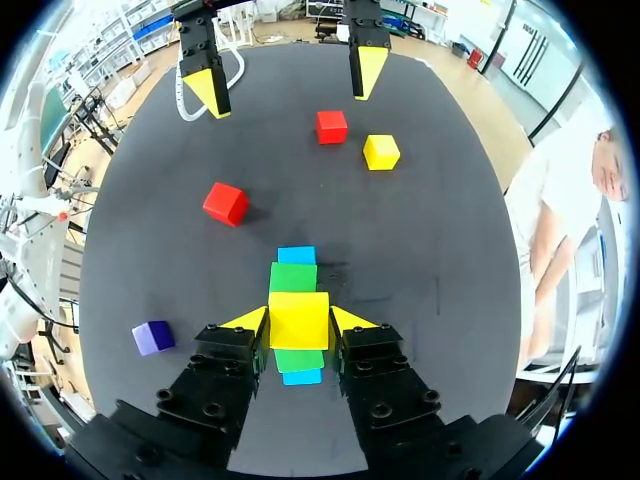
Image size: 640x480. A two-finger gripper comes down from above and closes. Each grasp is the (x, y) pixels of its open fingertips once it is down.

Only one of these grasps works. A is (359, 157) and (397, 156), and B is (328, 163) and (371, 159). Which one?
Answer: A

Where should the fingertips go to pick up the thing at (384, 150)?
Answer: [[353, 155], [402, 159]]

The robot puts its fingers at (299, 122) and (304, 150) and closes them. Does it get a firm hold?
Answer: No

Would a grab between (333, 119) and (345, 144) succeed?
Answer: Yes

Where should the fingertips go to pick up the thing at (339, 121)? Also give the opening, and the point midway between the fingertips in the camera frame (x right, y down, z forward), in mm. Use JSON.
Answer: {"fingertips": [[308, 133], [350, 131]], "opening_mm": 54, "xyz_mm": [28, -124, 238]}

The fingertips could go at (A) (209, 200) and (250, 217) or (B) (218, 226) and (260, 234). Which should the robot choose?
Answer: A

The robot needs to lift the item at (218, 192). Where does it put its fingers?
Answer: [[220, 236], [248, 186]]

